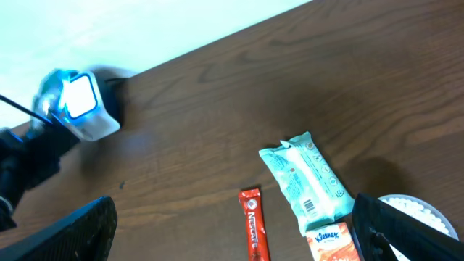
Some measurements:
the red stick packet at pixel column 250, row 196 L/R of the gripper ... right
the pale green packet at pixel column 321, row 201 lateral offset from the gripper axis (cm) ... 12.4 right
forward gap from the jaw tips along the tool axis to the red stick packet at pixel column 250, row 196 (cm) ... 21.8
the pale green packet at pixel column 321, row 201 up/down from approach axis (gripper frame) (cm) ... 15.1 down
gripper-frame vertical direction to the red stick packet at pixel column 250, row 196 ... down
